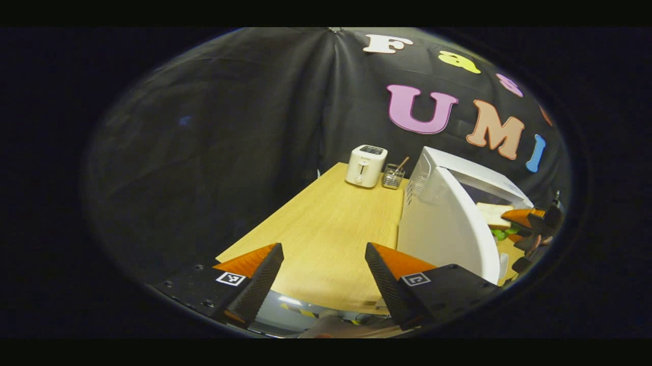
Question: I want to know how far the open microwave at (448,213) is from the camera.
[A] 354 millimetres
[B] 187 millimetres
Answer: [B]

Question: I want to know how far the point at (295,156) is from the camera.
[A] 703 millimetres
[B] 338 millimetres
Answer: [A]

Question: I want to know how far the point at (345,245) is from the camera.
[A] 769 millimetres
[B] 350 millimetres
Answer: [B]

Question: I want to know how far the point at (309,230) is from the camera.
[A] 192 millimetres
[B] 747 millimetres
[C] 378 millimetres
[D] 97 millimetres
Answer: [C]

